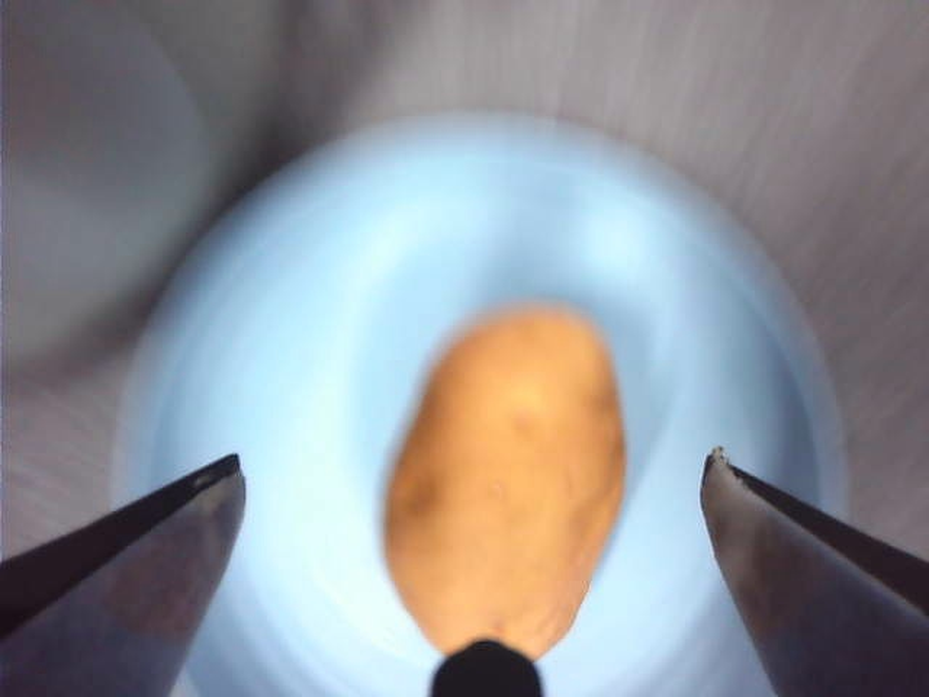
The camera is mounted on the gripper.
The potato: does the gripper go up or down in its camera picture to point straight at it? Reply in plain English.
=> Direction: down.
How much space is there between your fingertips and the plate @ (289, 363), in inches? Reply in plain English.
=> Close to 4.3in.
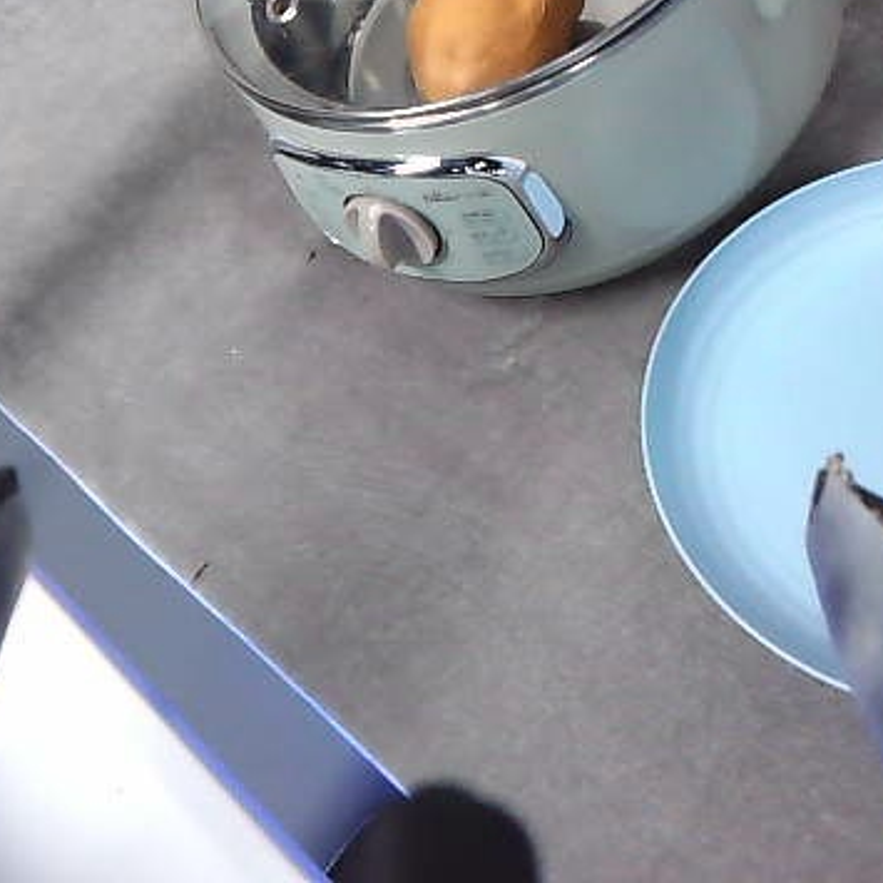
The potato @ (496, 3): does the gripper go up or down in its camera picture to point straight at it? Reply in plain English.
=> Direction: up.
